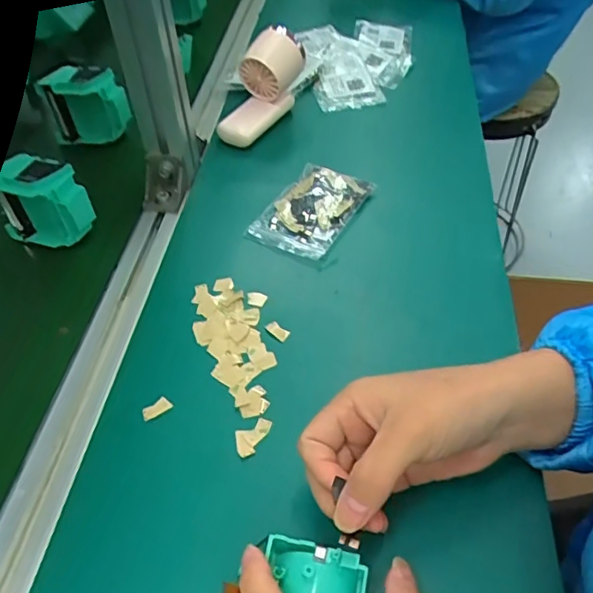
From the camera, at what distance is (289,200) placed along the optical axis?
1.700ft

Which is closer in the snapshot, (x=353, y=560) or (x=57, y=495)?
(x=353, y=560)

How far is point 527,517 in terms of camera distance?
34.1 centimetres

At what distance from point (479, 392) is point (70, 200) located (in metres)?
0.364

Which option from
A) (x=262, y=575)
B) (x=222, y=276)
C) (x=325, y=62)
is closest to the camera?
(x=262, y=575)

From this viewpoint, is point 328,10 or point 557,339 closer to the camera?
point 557,339

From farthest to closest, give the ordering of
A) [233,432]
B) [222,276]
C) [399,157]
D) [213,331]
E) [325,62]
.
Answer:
1. [325,62]
2. [399,157]
3. [222,276]
4. [213,331]
5. [233,432]

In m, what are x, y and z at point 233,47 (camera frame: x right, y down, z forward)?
(-0.084, -0.329, 0.736)

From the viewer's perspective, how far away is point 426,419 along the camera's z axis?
0.949 feet

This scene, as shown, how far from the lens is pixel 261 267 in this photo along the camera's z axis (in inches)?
18.97

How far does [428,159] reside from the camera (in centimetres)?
53.6

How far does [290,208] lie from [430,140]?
6.27 inches

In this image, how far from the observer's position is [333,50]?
66.9 cm

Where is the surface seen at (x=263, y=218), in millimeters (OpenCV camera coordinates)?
(-30, -72, 514)

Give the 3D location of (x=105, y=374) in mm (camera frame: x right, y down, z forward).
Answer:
(-141, 58, 412)

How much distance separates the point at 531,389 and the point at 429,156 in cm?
29.1

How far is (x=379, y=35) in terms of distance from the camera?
0.678 meters

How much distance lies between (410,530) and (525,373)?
115 mm

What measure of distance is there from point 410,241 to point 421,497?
0.236 metres

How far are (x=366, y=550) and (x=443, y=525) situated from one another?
5.1 centimetres

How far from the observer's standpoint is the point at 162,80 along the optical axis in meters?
0.465

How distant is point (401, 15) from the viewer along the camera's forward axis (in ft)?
2.306

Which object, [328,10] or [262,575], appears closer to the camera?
[262,575]
